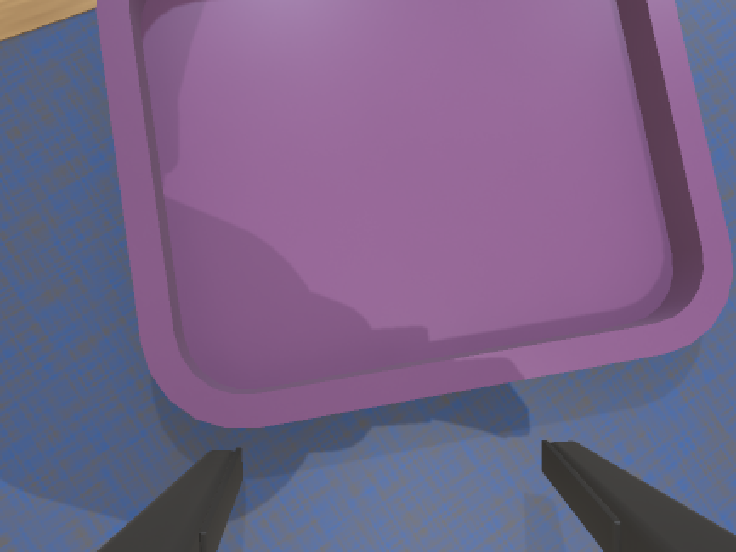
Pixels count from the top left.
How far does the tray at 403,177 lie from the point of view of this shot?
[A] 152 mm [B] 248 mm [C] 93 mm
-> [A]
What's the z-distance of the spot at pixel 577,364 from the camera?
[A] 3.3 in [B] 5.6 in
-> [B]
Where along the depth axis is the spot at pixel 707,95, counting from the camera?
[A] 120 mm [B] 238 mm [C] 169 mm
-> [C]
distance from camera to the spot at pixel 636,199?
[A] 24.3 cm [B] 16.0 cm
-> [B]
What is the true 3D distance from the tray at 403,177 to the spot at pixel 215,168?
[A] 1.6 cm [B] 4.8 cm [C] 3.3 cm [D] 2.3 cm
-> [B]
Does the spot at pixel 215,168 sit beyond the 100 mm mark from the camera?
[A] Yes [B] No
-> [A]
